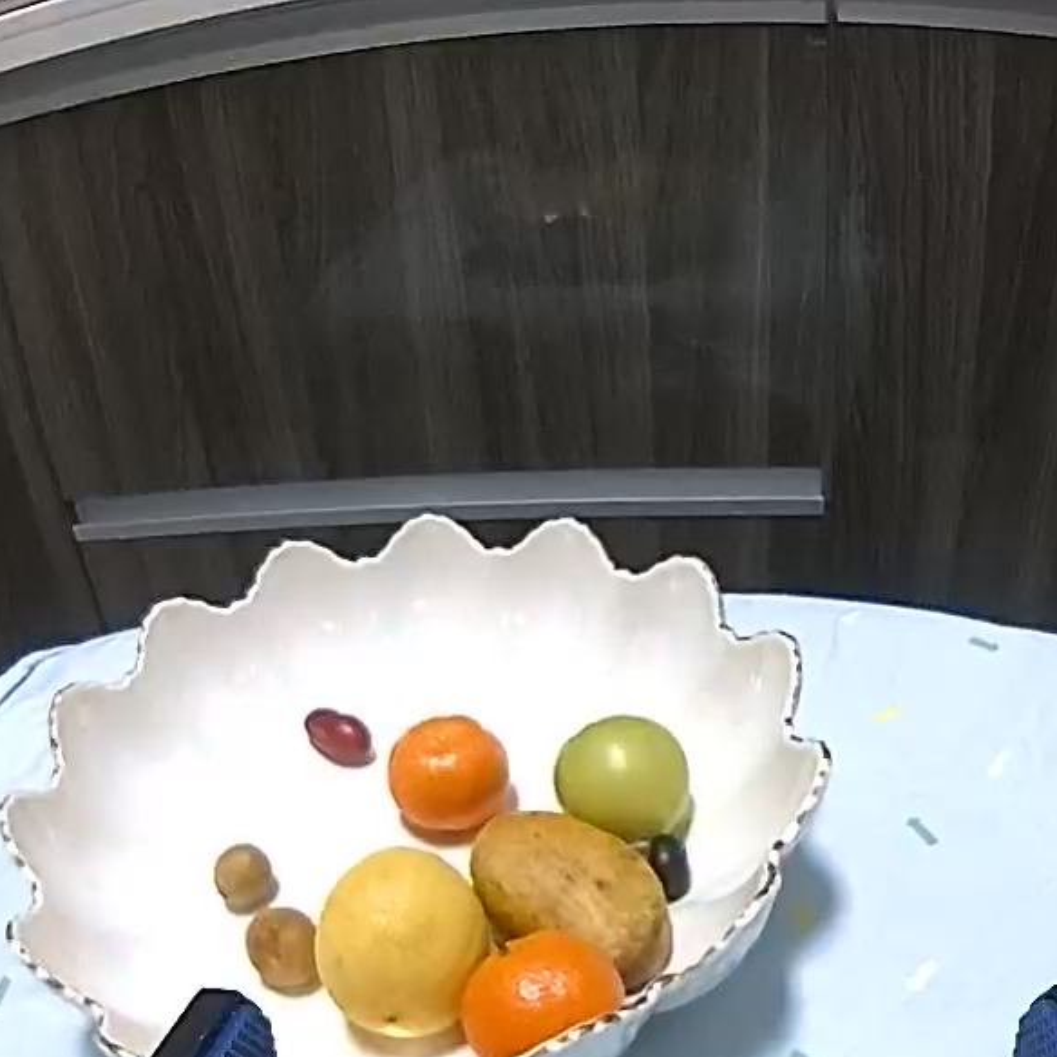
Would sliding the yellow citrus at (400, 940) a little leftward in the image bring it nearer to the green fruit at (621, 773)? Return JSON. Answer: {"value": "no"}
Reading the picture upward from its lower edge, which comes last, the red date at (337, 735) or the yellow citrus at (400, 940)? Return JSON. Answer: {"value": "the red date"}
Reading the photo right to left like a line of Arabic text, do you come to the red date at (337, 735) before or after the photo's centre? Return JSON. Answer: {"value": "after"}
